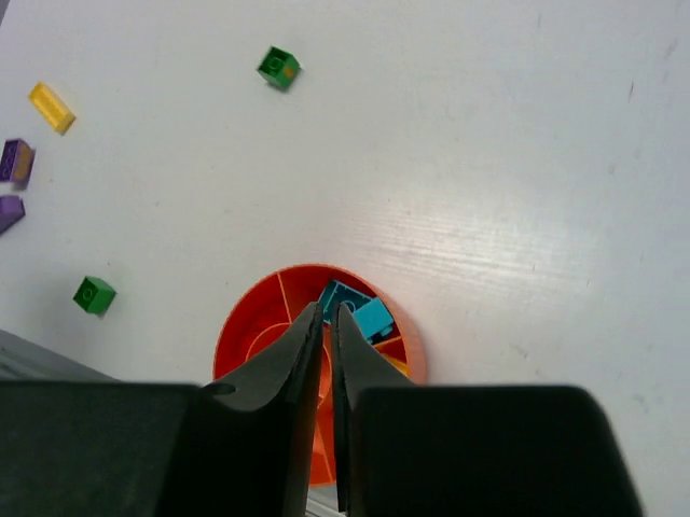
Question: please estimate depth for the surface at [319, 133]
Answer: Approx. 43.3 centimeters

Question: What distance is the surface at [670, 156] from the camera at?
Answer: Approx. 32.0 centimeters

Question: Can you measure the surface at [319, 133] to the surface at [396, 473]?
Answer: Approx. 43.1 centimeters

